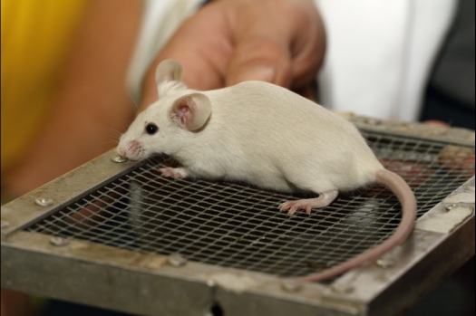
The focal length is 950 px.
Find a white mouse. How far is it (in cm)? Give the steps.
Position in the image: (264, 147)
Endpoints: (150, 106), (413, 201)
Apparent size = √((413 - 150)² + (201 - 106)²) = 280 px
True size ≈ 9.0 cm
Distance = focal length · true size / apparent size = 950 · 9.0 / 280 = 30.5 cm
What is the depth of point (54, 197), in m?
0.278
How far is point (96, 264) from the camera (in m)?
0.240
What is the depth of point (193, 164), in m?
0.315
